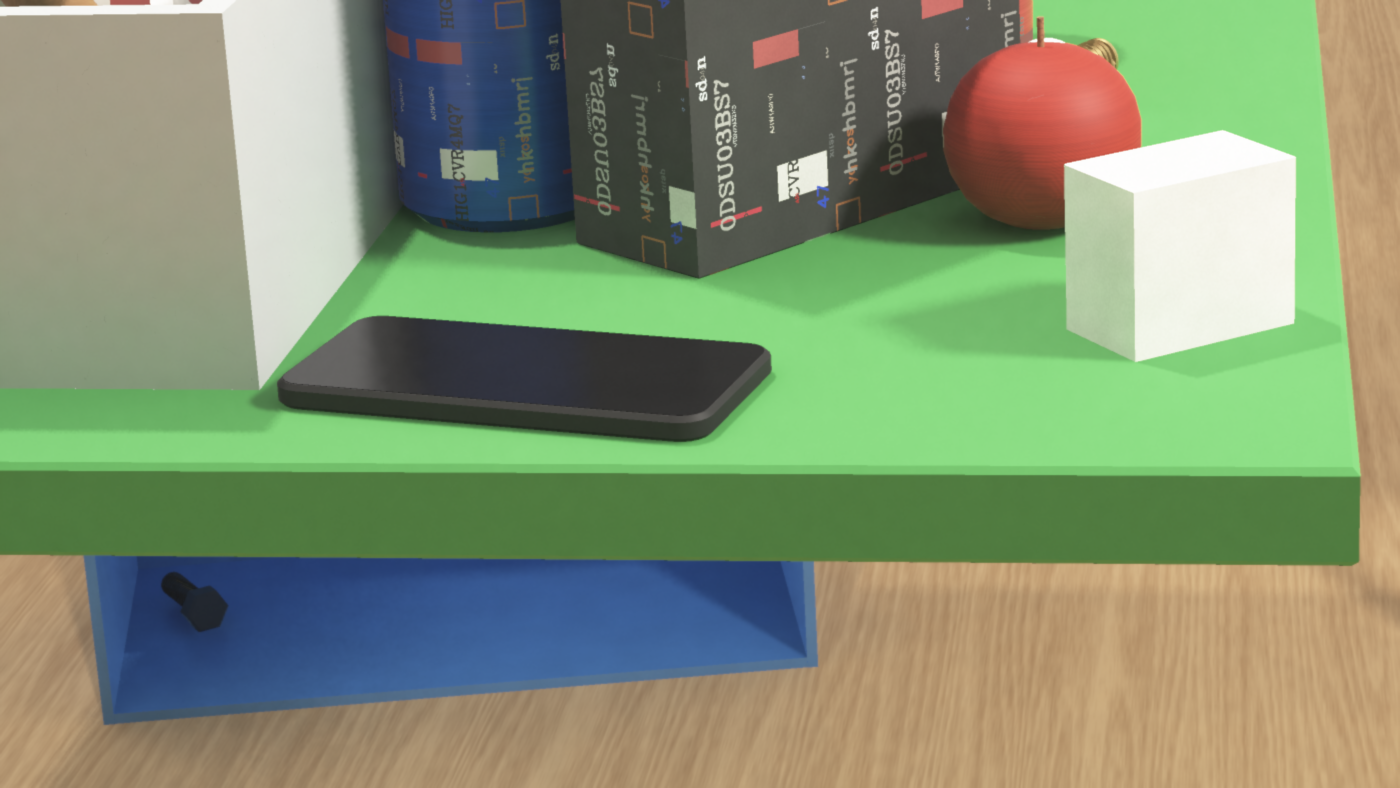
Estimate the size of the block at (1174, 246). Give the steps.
Actual size ≈ 7.0 cm
Edge pixels: (1066, 248), (1294, 244)
Apparent size = √((1294 - 1066)² + (248 - 244)²) = 228 px
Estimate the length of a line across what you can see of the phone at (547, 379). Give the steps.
Actual size ≈ 14.3 cm
Edge pixels: (301, 361), (748, 395)
Apparent size = √((748 - 301)² + (395 - 361)²) = 448 px
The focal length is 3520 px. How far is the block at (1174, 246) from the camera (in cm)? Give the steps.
Distance from the camera = focal length × actual size / apparent size = 3520 × 7.0 / 228 = 108.1 cm
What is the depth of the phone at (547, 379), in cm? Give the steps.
Distance from the camera = focal length × actual size / apparent size = 3520 × 14.3 / 448 = 112.4 cm
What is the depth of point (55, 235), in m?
1.08
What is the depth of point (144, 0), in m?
1.24
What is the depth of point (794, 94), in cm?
118.3
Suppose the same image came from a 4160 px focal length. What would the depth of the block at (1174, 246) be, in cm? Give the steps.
Distance from the camera = focal length × actual size / apparent size = 4160 × 7.0 / 228 = 127.7 cm
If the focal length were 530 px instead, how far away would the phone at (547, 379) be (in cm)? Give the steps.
Distance from the camera = focal length × actual size / apparent size = 530 × 14.3 / 448 = 16.9 cm
